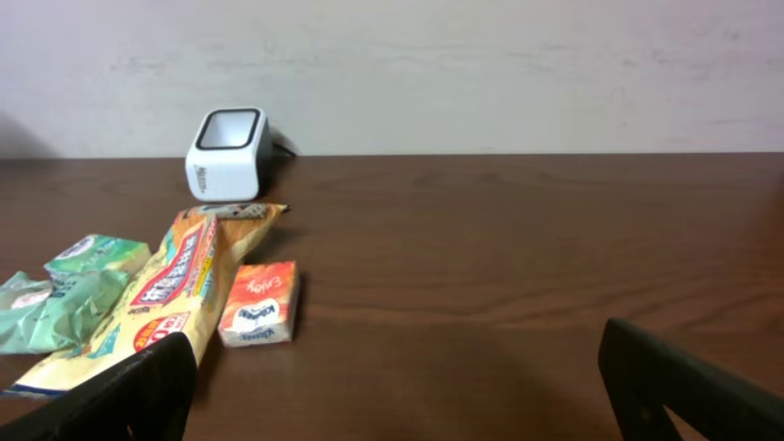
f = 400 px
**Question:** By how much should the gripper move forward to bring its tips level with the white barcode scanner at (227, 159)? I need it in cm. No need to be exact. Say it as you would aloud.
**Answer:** Thirty-nine centimetres.

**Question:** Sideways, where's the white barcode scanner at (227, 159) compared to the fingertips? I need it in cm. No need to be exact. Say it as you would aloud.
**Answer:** Left twenty centimetres.

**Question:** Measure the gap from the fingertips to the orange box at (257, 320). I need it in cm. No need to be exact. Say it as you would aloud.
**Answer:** Twenty-two centimetres.

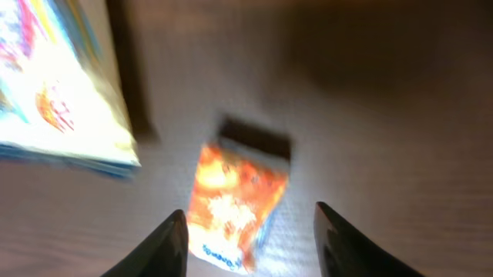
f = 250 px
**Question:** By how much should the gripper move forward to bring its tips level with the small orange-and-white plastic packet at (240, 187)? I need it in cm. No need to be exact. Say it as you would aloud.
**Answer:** Four centimetres.

